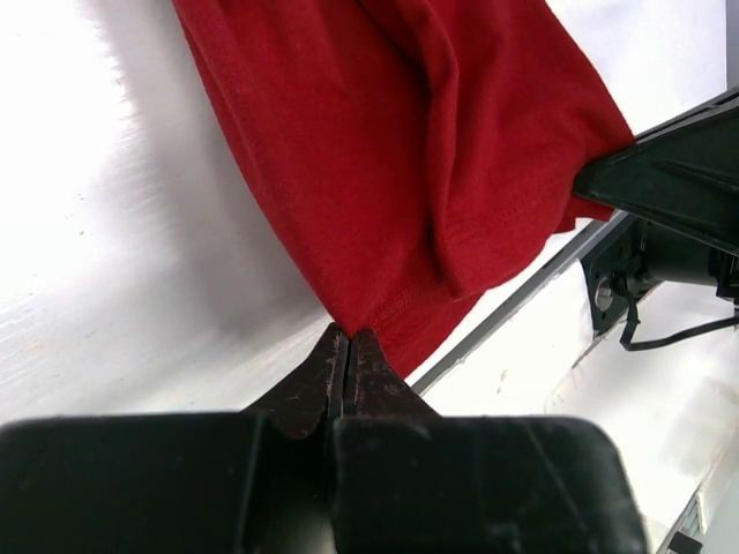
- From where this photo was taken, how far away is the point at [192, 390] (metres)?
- 0.183 meters.
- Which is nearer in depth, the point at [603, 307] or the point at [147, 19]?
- The point at [147, 19].
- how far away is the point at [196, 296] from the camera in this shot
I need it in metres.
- 0.179 meters.
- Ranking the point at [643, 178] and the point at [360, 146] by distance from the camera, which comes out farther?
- The point at [643, 178].
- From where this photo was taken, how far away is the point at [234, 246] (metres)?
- 0.186 meters.
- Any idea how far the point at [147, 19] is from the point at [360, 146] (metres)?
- 0.086 meters.
